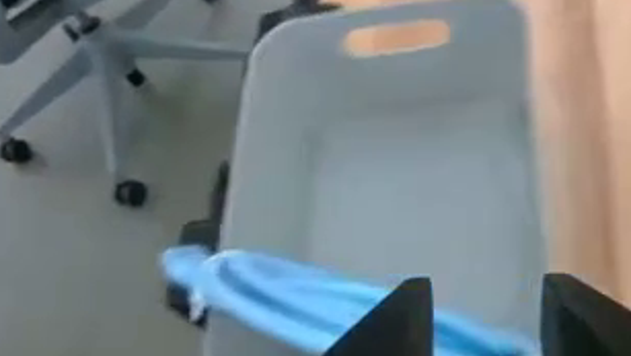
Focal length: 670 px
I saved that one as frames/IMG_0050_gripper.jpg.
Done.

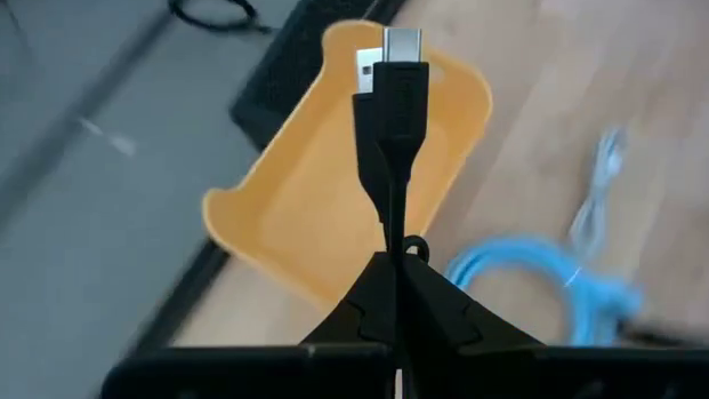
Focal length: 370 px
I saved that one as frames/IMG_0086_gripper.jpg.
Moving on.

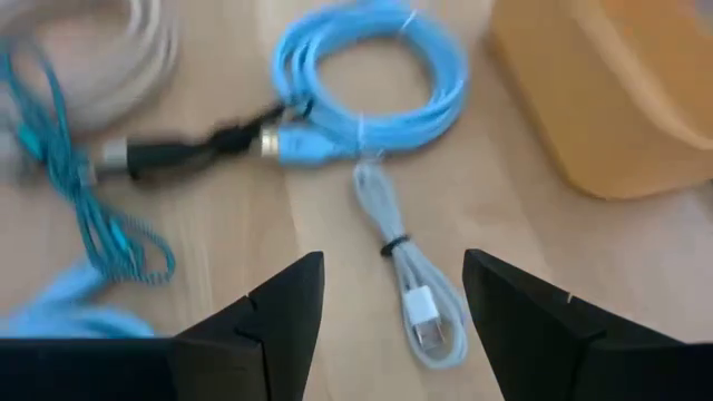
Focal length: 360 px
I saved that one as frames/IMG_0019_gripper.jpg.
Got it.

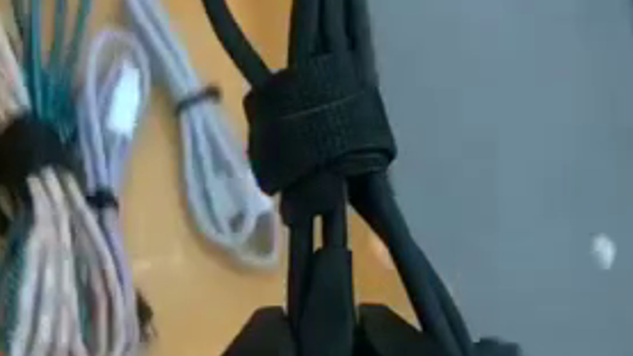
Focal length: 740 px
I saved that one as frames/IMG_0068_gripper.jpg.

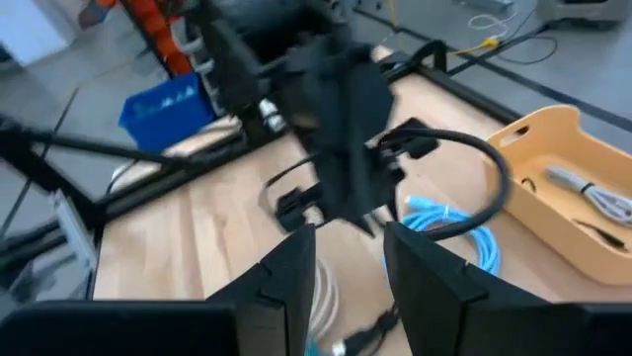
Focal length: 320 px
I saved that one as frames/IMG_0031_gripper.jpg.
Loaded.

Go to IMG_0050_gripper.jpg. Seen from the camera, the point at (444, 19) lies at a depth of 0.34 m.
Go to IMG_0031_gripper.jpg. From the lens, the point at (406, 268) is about 0.08 m away.
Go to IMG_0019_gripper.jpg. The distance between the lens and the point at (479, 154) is 0.24 m.
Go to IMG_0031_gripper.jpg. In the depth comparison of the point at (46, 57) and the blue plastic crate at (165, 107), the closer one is the blue plastic crate at (165, 107).
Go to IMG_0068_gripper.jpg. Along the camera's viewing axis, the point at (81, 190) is 0.23 m out.
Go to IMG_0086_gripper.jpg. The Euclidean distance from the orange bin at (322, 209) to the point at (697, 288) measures 0.32 m.
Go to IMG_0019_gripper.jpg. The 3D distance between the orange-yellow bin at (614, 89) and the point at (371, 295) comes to 0.16 m.
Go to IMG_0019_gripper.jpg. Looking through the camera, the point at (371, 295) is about 0.19 m away.
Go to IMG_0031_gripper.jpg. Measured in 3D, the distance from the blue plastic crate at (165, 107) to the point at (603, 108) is 2.47 m.
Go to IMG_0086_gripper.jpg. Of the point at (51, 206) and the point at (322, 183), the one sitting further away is the point at (51, 206).
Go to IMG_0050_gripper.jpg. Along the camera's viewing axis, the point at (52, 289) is 1.47 m out.
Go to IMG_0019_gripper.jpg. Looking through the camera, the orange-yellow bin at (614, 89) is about 0.18 m away.
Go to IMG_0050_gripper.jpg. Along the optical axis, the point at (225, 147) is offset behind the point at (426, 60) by 1.16 m.
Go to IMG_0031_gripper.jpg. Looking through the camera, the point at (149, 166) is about 0.71 m away.
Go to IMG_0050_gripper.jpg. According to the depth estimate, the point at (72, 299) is 1.43 m from the camera.
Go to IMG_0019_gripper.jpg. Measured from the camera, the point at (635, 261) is 0.22 m away.
